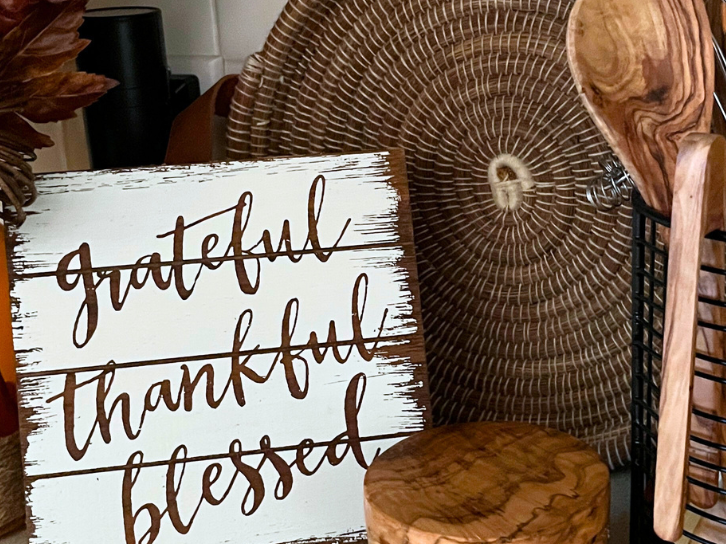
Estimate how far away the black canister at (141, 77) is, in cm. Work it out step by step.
Opposite edges: (138, 6), (138, 165)
Real span ≈ 11.6 cm
Span in the image = 165 - 6 = 159 px
Focal length ≈ 1010 px
Depth = focal length · real span / span in the image = 1010 · 11.6 / 159 = 73.7 cm
